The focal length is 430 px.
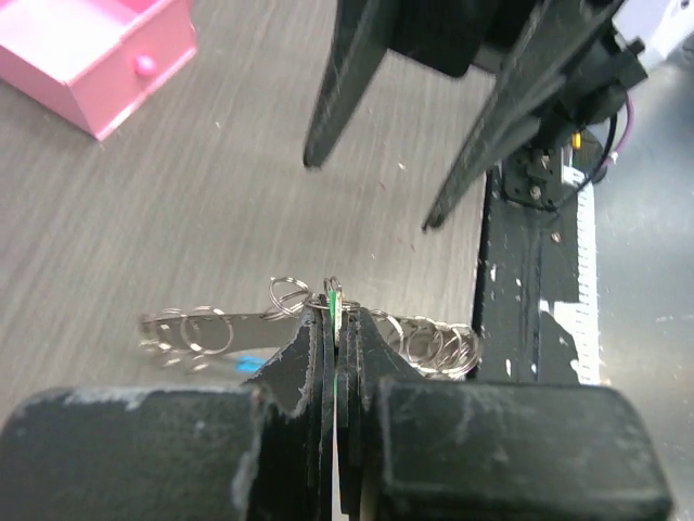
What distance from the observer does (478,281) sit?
0.433 meters

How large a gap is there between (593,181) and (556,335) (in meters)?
0.207

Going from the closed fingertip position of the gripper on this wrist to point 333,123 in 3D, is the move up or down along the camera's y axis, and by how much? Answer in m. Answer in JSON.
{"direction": "up", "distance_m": 0.068}

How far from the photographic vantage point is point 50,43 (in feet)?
1.357

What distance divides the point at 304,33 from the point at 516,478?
0.546m

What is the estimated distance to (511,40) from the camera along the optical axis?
0.573 feet

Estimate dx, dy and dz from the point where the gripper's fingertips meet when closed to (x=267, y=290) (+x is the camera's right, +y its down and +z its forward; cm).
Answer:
(-6.8, 0.6, 22.9)

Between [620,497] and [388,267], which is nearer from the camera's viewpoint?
[620,497]

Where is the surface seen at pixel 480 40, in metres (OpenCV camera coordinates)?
(0.053, -0.089, 0.169)

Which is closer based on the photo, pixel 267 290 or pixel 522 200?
pixel 267 290

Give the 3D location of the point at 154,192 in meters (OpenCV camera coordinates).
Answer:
(-0.177, -0.064, 0.388)

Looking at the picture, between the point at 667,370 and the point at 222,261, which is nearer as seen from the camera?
the point at 222,261

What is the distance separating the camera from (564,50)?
126 mm

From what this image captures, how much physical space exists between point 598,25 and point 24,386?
402 mm

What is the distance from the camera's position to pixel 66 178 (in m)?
0.375

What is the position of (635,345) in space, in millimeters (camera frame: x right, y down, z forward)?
(298, 86, 435)

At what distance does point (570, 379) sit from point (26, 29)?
2.059 feet

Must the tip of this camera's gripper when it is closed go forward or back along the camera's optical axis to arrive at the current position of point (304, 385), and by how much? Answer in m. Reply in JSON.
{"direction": "back", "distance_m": 0.069}

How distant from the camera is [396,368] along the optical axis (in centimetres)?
8.9

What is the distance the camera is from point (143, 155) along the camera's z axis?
398mm

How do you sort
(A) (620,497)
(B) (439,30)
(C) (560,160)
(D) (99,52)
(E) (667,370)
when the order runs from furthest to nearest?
1. (C) (560,160)
2. (E) (667,370)
3. (D) (99,52)
4. (B) (439,30)
5. (A) (620,497)

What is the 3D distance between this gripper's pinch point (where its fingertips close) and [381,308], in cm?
24.9

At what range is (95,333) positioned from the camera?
1.104ft

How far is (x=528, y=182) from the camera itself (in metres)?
0.472

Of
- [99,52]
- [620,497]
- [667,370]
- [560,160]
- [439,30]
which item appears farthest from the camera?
[560,160]

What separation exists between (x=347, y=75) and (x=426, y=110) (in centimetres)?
37.8

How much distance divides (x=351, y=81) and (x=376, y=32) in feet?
0.073
